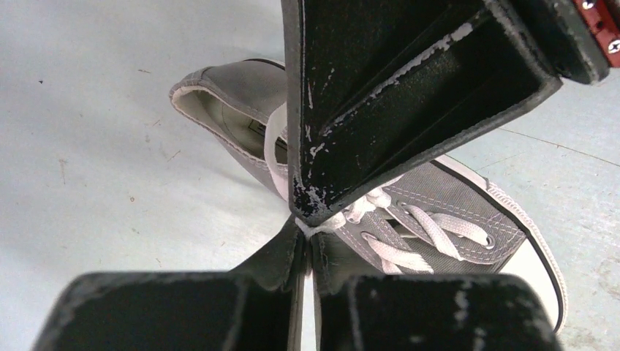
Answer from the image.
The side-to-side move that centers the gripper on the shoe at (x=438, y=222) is 70 mm to the right.
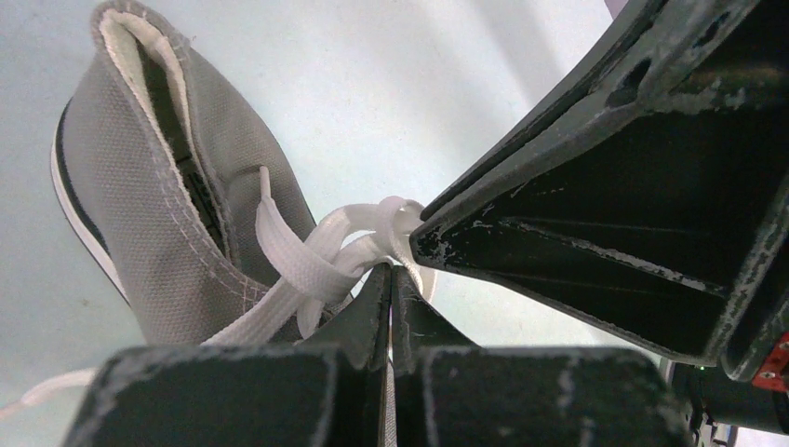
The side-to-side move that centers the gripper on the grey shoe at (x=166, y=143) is 50 mm to the left.
